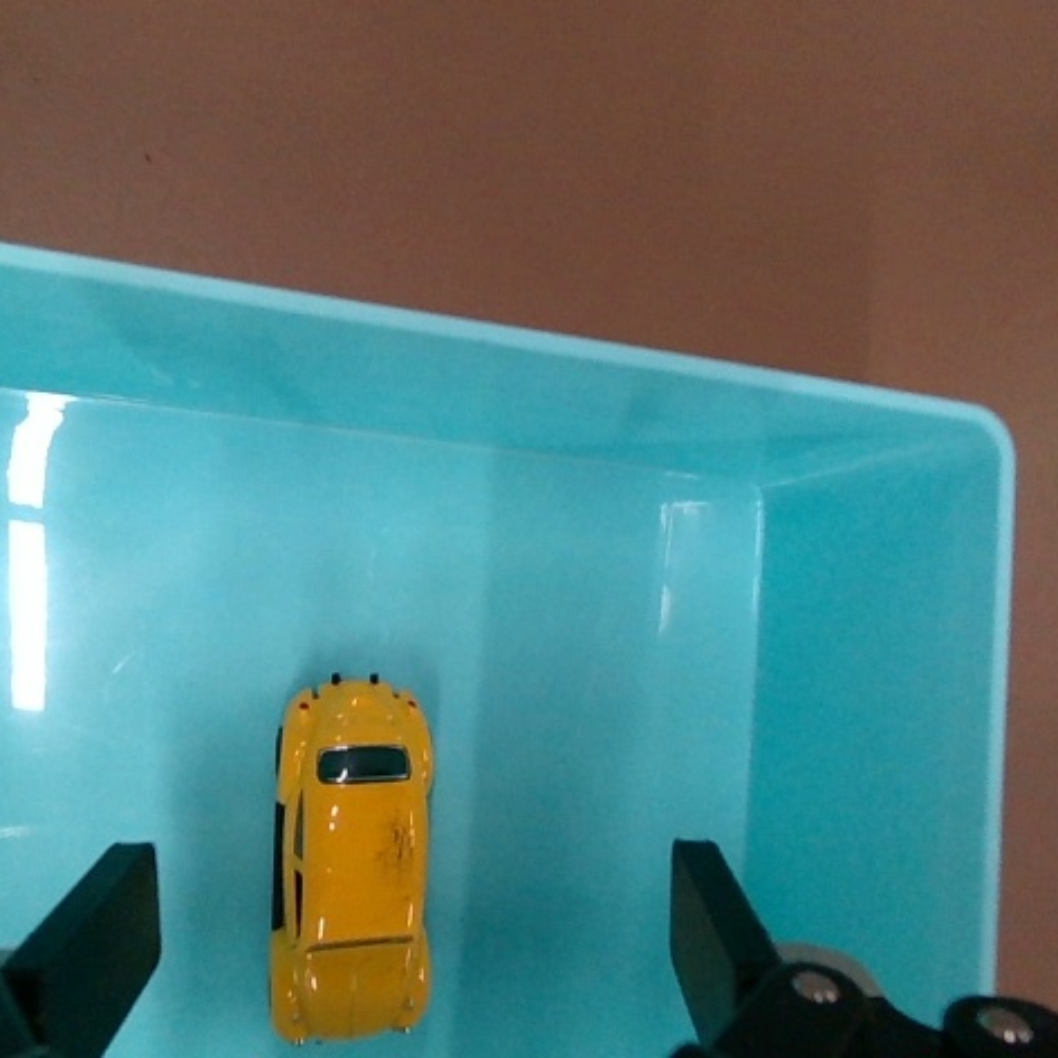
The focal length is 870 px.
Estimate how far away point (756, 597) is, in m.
0.320
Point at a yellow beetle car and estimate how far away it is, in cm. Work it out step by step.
Position in the image: (353, 745)
Edge pixels: (275, 857), (427, 859)
Span in pixels = sqrt((427 - 275)^2 + (859 - 857)^2) = 152 px
True span: about 4.3 cm
Depth = focal length * true span / span in pixels = 870 * 4.3 / 152 = 24.6 cm
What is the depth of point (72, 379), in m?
0.248
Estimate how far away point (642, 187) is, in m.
0.320
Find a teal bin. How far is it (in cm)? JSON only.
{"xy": [77, 507], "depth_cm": 26.1}
